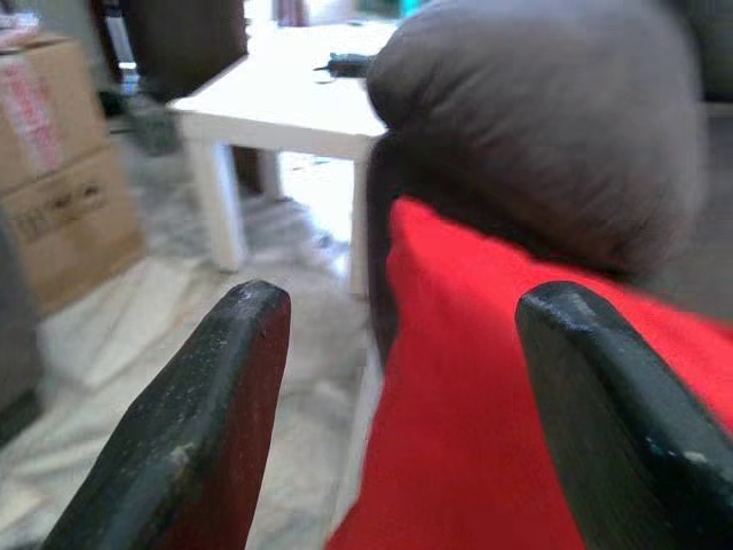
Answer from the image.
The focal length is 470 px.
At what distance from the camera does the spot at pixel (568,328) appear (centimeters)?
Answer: It's roughly 7.8 cm from the lens.
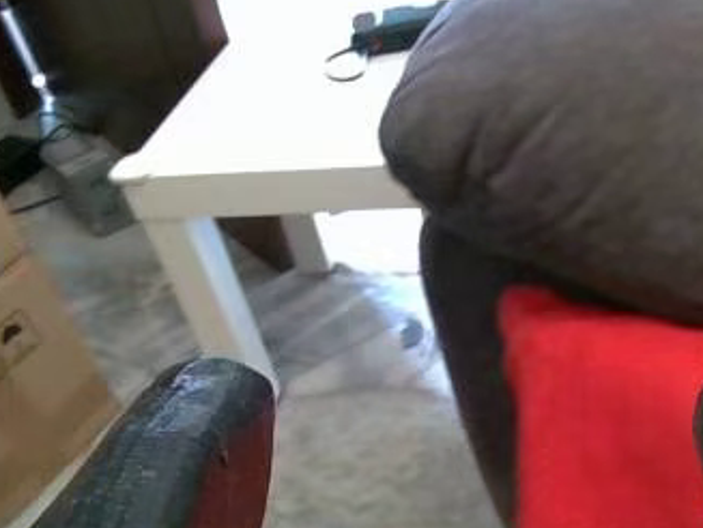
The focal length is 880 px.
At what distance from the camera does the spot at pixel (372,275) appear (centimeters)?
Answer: It's roughly 120.3 cm from the lens.
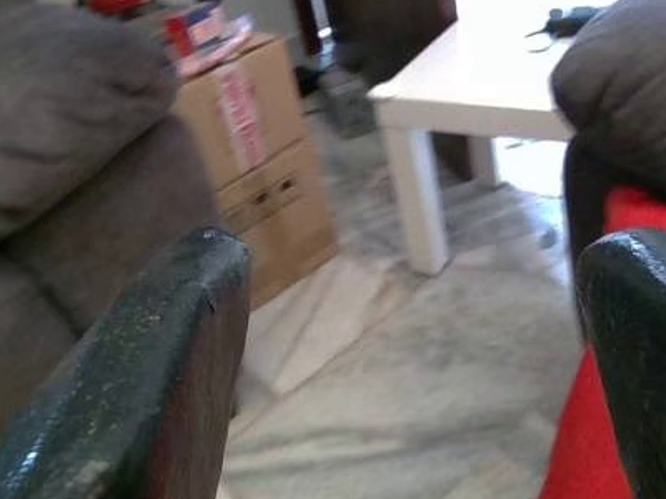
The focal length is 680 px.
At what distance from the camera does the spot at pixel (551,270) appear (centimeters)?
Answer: It's roughly 108.8 cm from the lens.
